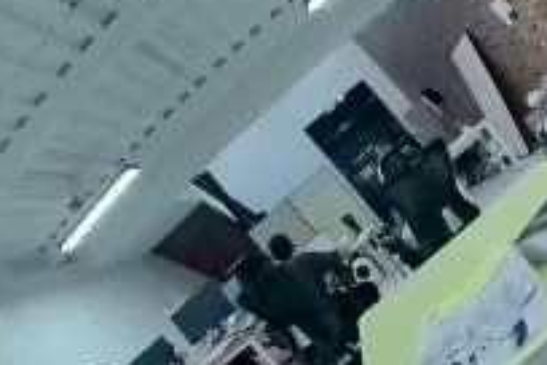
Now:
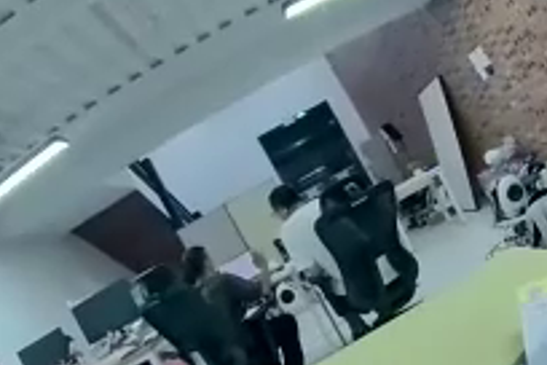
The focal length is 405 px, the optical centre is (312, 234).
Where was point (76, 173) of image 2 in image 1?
[148, 195]
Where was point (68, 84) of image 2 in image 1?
[127, 117]
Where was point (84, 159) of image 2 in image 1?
[153, 181]
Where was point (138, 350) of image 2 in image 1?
[238, 338]
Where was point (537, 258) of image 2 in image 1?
out of view
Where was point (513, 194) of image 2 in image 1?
out of view
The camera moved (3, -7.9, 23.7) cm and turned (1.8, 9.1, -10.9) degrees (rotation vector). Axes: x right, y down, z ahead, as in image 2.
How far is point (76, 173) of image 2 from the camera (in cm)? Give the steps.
Same point in image 1: (148, 195)
Lens distortion: too large to triangulate
Depth by eye ≈ 413.7 cm
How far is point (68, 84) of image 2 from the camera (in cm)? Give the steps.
Same point in image 1: (127, 117)
Lens distortion: too large to triangulate
Depth by eye ≈ 301.4 cm
